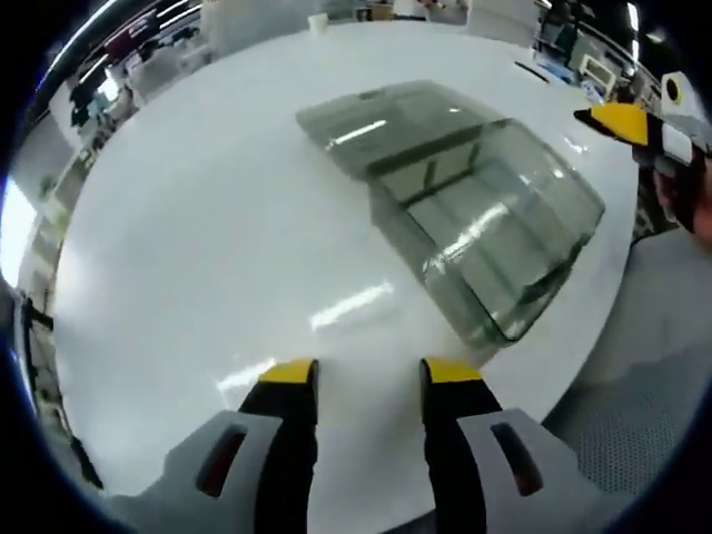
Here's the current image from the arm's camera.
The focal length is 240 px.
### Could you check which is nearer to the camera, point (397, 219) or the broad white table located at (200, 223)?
point (397, 219)

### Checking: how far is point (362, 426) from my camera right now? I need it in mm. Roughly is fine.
110

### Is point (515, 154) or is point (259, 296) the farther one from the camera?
point (515, 154)

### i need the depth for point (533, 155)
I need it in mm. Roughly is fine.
158

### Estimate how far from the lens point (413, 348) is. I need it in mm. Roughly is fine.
128

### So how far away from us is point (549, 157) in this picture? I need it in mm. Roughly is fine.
145

